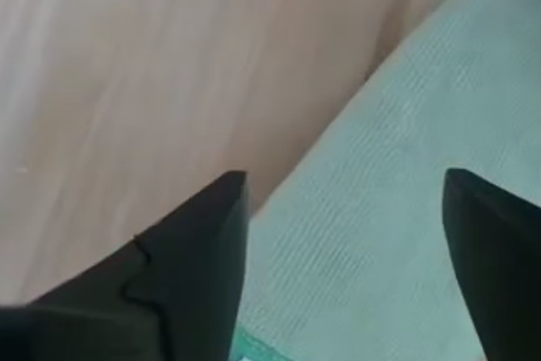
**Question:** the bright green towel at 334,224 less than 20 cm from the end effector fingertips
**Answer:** yes

